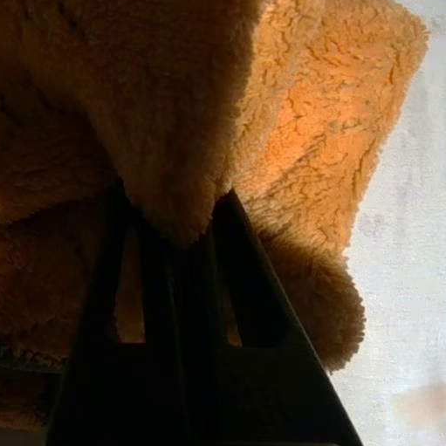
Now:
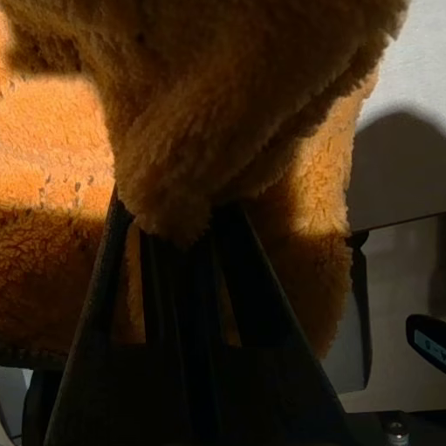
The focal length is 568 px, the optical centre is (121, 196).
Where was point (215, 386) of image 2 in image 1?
on the gripper
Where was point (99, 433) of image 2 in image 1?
on the gripper
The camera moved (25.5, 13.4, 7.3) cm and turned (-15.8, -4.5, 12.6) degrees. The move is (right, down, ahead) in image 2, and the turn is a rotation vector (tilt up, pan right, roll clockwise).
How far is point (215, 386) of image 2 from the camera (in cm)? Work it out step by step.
Same point in image 1: it moves with the camera, so can't triangulate
Depth ≈ 7.8 cm
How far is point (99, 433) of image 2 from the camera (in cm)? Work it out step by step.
Same point in image 1: it moves with the camera, so can't triangulate
Depth ≈ 7.3 cm
